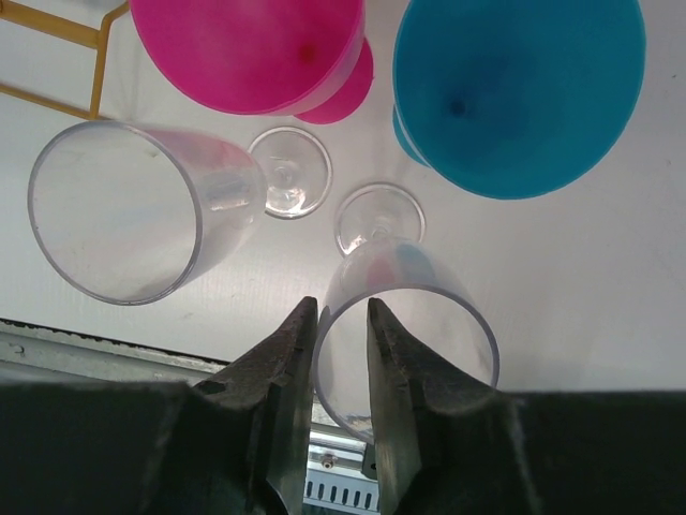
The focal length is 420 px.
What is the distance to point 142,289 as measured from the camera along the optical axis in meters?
0.127

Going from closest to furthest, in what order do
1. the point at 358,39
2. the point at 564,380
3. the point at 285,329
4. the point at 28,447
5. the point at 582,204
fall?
1. the point at 28,447
2. the point at 285,329
3. the point at 358,39
4. the point at 582,204
5. the point at 564,380

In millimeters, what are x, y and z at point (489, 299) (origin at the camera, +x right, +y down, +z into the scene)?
(112, 34, 329)

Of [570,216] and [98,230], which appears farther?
[570,216]

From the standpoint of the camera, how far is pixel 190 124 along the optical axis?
320mm

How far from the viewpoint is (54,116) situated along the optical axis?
0.329 meters

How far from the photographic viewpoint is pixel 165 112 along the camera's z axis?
1.047 ft

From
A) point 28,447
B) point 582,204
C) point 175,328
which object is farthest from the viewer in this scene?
point 175,328

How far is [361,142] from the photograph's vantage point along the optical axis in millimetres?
310

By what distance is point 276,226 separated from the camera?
332 millimetres

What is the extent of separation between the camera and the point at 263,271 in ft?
1.124

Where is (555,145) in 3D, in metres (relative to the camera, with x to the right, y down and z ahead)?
(0.084, -0.045, 0.167)

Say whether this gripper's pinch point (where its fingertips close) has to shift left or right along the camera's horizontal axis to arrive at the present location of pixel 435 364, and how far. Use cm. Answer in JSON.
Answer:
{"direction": "right", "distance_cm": 2.1}

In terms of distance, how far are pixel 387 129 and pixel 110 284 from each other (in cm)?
23.0

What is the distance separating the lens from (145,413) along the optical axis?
3.2 cm

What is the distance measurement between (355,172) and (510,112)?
0.128 m

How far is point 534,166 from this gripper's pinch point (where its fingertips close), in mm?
93

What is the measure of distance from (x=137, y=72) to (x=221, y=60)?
171 millimetres

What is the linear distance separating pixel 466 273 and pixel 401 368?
0.255m

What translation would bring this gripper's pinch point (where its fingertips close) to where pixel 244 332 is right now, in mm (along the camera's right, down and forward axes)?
(-85, 47, 208)

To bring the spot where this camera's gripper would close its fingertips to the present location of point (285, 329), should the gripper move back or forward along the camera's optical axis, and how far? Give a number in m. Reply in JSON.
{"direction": "back", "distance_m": 0.040}

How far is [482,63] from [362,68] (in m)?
0.106

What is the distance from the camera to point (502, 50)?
19.6 cm

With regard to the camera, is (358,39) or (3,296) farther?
(3,296)

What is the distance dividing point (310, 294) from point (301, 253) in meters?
0.035

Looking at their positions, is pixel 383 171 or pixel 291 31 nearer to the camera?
pixel 291 31

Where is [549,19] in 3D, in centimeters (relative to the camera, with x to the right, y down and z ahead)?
(7.8, -9.2, 16.0)
